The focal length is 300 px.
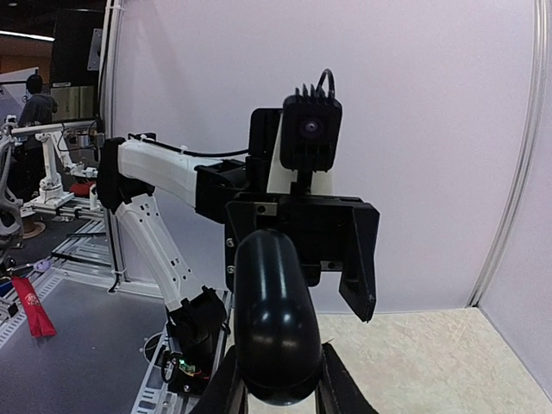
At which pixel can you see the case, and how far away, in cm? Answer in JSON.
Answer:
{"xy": [276, 327], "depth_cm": 6.8}

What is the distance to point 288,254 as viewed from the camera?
0.094 meters

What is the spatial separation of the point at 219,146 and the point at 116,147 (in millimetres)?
227

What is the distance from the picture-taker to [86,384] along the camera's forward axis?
0.376 meters

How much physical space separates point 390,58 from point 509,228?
56.1cm

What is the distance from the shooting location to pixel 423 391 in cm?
44.3

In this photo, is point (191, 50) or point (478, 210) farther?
point (478, 210)

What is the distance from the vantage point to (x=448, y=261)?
2.273ft

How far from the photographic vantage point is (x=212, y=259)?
67.7cm

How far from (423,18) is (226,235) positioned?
61.0cm

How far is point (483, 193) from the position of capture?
2.060 ft

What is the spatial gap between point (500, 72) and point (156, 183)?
0.775m

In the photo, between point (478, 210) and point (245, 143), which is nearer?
point (245, 143)

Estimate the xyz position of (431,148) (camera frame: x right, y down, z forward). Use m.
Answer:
(0.344, -0.127, 0.587)

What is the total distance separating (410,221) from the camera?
0.647 meters

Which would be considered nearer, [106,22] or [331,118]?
[331,118]

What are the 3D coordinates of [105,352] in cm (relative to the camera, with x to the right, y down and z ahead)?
(-33.3, 28.5, 45.6)

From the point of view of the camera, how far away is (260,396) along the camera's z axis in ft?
0.224
